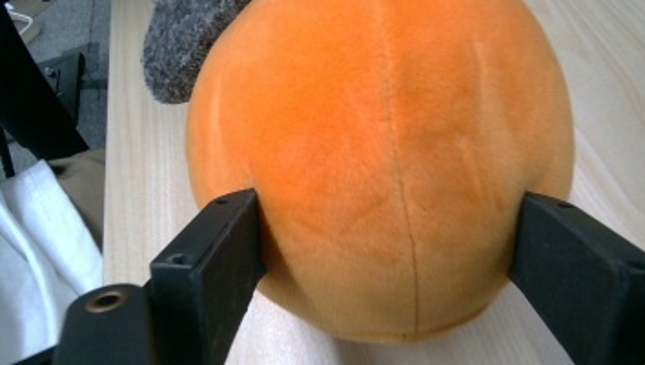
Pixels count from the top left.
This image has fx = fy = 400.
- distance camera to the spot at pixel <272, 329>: 15.9 centimetres
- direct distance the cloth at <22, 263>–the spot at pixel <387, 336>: 26.8 centimetres
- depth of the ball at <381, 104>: 7.8 centimetres
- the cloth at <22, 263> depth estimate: 26.4 centimetres
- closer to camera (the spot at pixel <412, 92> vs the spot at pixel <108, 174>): the spot at pixel <412, 92>
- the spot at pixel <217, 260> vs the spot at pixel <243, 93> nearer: the spot at pixel <217, 260>
